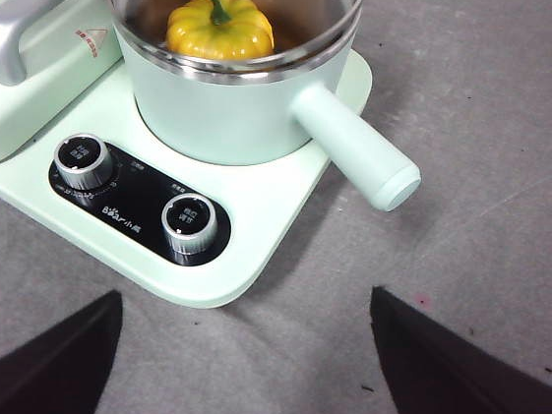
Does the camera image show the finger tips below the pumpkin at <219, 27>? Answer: yes
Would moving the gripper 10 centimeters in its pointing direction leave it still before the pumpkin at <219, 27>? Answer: yes
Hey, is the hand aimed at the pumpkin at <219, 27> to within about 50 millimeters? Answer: no
